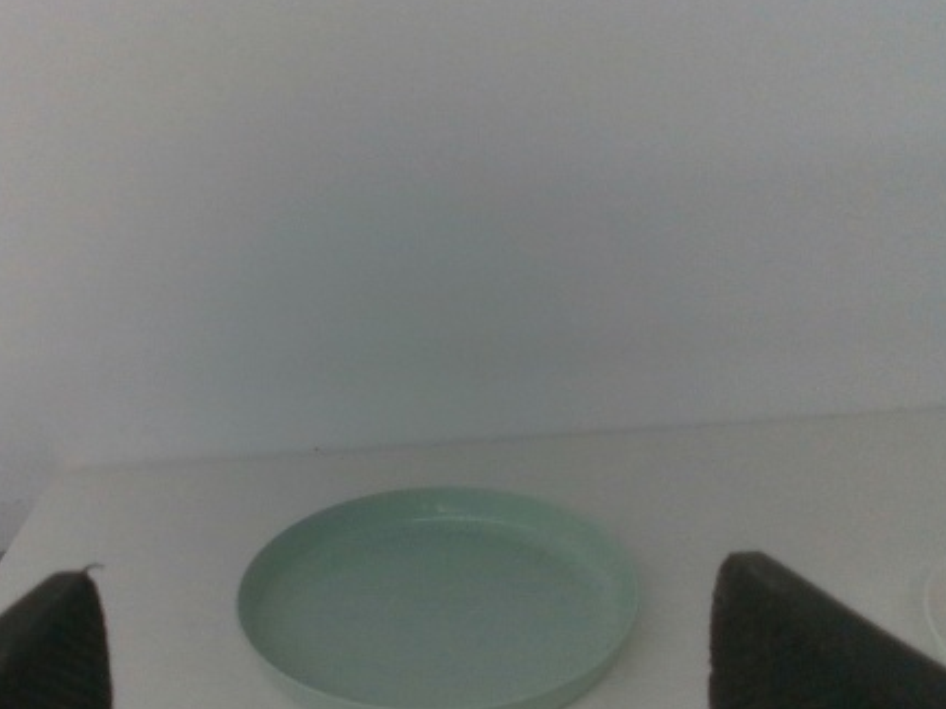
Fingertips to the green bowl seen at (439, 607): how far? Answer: 36.2 centimetres.
